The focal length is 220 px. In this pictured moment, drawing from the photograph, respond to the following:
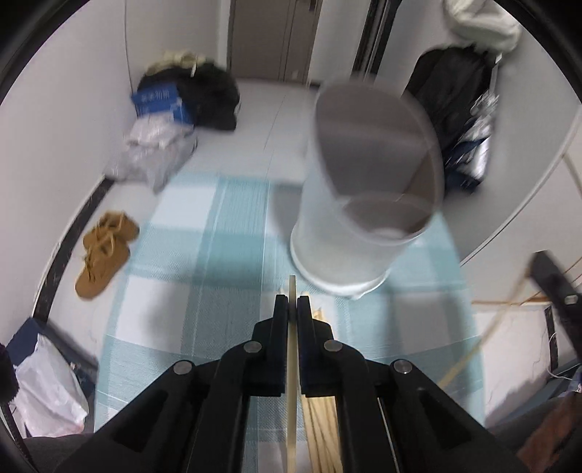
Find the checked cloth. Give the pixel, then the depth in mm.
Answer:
(204, 255), 242 mm

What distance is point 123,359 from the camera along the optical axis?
0.16 metres

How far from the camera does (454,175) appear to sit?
14.17 inches

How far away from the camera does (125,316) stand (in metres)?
0.18

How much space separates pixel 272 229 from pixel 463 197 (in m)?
0.45

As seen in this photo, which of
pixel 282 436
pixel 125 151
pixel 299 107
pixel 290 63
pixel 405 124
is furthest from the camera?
pixel 290 63

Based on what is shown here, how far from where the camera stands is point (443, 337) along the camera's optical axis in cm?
21.5

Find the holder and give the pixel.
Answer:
[367, 204]

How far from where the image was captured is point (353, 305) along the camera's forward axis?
231mm

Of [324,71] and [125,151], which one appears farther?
[324,71]

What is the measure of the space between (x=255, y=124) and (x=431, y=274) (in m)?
1.32

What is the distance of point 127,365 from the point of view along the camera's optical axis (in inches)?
6.18

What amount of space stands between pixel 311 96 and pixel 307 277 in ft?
6.55

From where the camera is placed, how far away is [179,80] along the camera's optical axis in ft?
2.50

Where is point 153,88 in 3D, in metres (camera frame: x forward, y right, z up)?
(0.743, -0.679, 0.790)

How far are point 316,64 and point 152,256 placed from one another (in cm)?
241.3

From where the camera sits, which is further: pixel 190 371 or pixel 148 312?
pixel 148 312

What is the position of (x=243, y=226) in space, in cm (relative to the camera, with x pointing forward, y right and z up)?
(27.2, -5.8, 2.7)

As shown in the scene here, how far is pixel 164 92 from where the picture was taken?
2.556 feet
